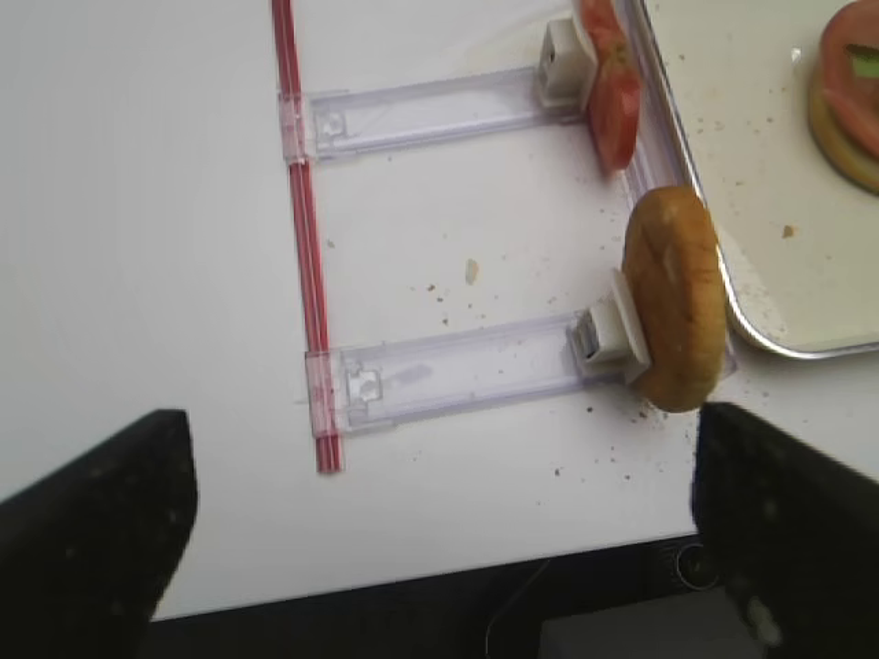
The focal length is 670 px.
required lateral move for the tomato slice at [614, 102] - right
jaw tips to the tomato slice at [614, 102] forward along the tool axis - 20.5 cm
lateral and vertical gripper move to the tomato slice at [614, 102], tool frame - right 7.8 cm / up 4.2 cm
